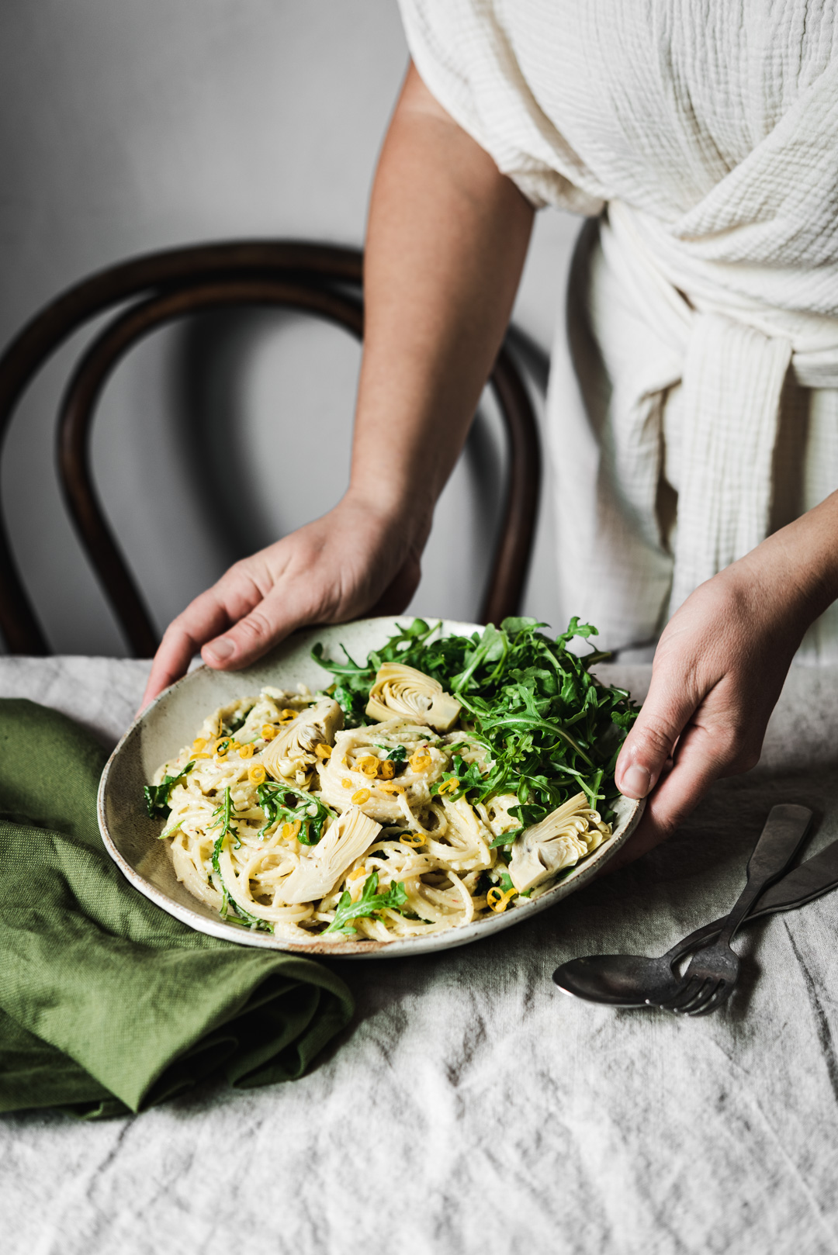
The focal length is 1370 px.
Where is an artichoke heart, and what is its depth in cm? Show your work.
Position in the image: (330, 859)
Edges: (286, 903), (368, 816)
Span in pixels = sqrt((368 - 286)^2 + (903 - 816)^2) = 120 px
True span ≈ 5.9 cm
Distance = focal length * true span / span in pixels = 1370 * 5.9 / 120 = 67.4 cm
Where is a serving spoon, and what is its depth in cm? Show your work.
Position in the image: (663, 969)
Edges: (586, 999), (837, 841)
Span in pixels = sqrt((837 - 586)^2 + (999 - 841)^2) = 297 px
True span ≈ 14.6 cm
Distance = focal length * true span / span in pixels = 1370 * 14.6 / 297 = 67.3 cm
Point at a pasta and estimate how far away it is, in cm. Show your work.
Position in the image: (361, 812)
Edges: (146, 797), (610, 831)
Span in pixels = sqrt((610 - 146)^2 + (831 - 797)^2) = 465 px
True span ≈ 24.3 cm
Distance = focal length * true span / span in pixels = 1370 * 24.3 / 465 = 71.6 cm
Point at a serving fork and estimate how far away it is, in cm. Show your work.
Position in the image: (720, 954)
Edges: (685, 1014), (801, 806)
Span in pixels = sqrt((801 - 685)^2 + (1014 - 806)^2) = 238 px
True span ≈ 12.1 cm
Distance = focal length * true span / span in pixels = 1370 * 12.1 / 238 = 69.7 cm
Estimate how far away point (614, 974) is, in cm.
66.7
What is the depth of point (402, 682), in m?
0.812
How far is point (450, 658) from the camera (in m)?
0.858
